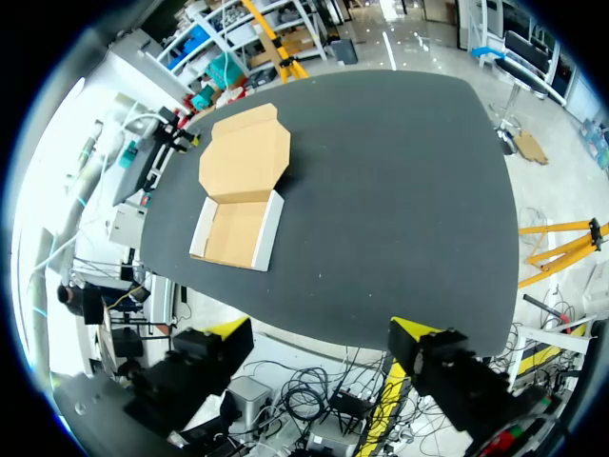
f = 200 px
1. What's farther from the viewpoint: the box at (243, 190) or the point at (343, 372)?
point at (343, 372)
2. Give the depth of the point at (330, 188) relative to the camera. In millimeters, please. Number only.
352
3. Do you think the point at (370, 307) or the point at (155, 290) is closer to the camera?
point at (370, 307)
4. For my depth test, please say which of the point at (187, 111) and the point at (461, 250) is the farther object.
point at (187, 111)
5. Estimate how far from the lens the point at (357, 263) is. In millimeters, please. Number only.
305
